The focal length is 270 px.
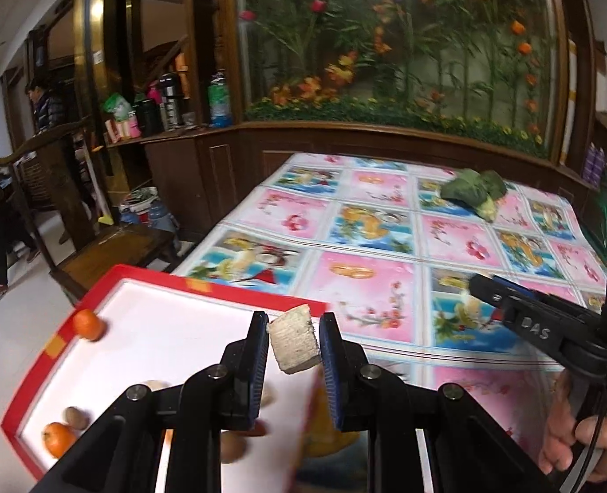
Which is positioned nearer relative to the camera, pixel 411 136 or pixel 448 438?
pixel 448 438

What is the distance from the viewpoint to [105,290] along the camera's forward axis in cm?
26.5

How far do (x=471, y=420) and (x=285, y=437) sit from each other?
0.158 metres

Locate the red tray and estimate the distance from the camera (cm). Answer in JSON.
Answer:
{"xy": [190, 282], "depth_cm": 27.1}

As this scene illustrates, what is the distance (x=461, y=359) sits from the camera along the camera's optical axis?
221mm

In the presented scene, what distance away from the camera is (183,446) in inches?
1.70

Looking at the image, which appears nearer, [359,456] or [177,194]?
[359,456]

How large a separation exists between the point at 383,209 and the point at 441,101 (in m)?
1.073

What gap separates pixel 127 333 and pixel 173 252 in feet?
2.618

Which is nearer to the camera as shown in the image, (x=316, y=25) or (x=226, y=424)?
(x=226, y=424)

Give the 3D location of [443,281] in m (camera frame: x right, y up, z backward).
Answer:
(0.178, -0.044, -0.314)

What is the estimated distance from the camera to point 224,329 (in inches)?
9.80

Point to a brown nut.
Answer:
(76, 417)

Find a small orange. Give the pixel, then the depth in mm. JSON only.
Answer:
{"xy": [88, 324], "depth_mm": 208}

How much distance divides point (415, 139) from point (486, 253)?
1003mm

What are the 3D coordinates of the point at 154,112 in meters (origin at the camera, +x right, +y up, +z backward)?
(-0.910, 0.832, -1.362)

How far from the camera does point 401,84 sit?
3.689ft

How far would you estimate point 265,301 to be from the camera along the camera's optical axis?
26.0 cm

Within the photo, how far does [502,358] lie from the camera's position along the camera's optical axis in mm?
212

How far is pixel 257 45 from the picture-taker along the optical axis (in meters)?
1.168
